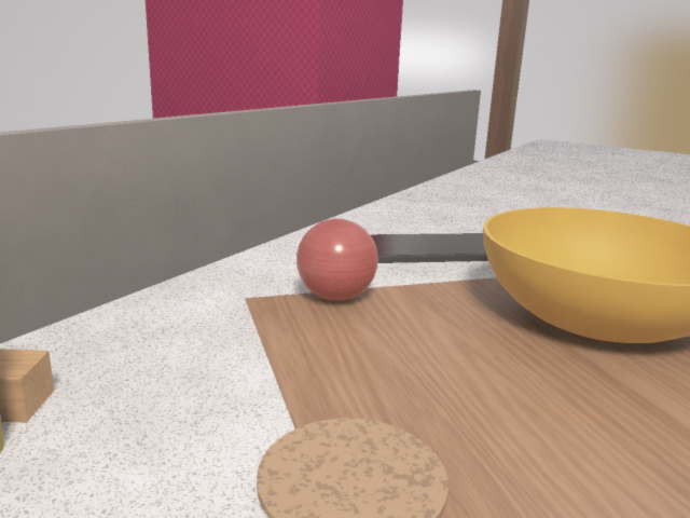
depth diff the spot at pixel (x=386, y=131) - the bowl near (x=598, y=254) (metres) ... 0.65
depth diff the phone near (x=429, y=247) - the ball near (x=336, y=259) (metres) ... 0.16
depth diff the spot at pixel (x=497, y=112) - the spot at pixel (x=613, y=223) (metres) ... 1.79
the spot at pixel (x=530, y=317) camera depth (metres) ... 0.48
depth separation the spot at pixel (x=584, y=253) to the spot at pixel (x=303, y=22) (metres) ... 0.78
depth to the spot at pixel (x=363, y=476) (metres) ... 0.28
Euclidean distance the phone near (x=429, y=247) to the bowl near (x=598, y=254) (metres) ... 0.16
